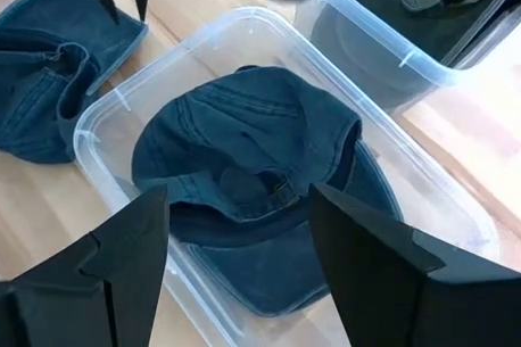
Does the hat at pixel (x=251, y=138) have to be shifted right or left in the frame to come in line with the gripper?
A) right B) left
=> B
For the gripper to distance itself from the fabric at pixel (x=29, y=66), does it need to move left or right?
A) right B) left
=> A
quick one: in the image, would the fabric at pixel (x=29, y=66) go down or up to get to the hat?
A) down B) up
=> A
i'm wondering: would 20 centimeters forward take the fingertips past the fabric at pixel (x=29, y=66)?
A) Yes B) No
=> B
